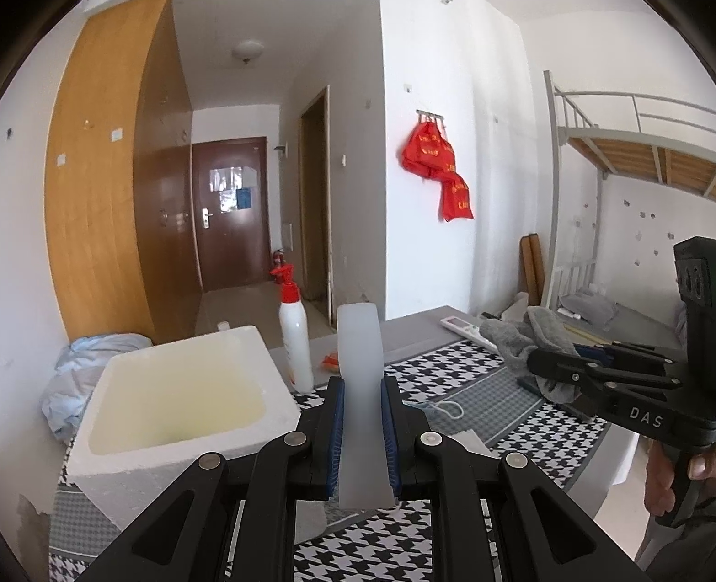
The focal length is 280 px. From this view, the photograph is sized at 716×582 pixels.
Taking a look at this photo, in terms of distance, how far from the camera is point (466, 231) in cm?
173.7

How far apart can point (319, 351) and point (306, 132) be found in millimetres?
2603

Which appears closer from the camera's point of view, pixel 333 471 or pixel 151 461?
pixel 333 471

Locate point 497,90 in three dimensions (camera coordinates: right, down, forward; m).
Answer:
(1.046, -1.564, 1.558)

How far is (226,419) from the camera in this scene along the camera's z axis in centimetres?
27.9

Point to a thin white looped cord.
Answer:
(444,407)

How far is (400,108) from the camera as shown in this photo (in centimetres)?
130.0

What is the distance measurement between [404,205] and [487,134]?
923 millimetres

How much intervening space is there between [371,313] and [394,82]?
161.0cm

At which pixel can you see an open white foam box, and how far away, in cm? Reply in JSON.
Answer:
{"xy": [176, 405], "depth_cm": 24.3}

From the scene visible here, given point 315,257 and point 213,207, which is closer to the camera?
point 315,257

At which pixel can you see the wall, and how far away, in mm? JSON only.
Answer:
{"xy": [417, 253], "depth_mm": 1602}

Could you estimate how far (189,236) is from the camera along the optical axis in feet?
9.27

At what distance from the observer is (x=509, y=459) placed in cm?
5.9

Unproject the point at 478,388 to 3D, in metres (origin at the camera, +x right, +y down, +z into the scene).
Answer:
(0.197, 0.158, 0.412)

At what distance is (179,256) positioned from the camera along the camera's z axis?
213.6 cm

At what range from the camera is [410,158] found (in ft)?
4.32

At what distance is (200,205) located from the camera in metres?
3.14

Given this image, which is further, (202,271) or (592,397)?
(202,271)

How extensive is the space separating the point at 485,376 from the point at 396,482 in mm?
447
